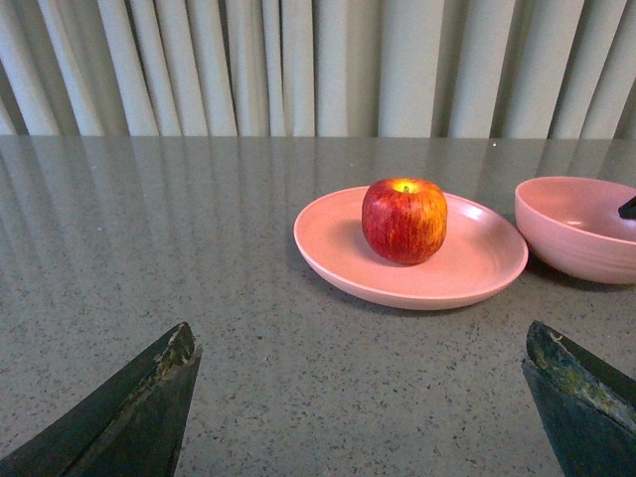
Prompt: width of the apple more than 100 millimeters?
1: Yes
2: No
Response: 2: No

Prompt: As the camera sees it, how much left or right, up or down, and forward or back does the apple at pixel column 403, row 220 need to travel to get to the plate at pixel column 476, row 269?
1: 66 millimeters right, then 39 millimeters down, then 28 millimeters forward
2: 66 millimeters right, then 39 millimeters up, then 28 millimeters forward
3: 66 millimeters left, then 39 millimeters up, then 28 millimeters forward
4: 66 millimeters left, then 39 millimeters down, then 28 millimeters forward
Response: 1: 66 millimeters right, then 39 millimeters down, then 28 millimeters forward

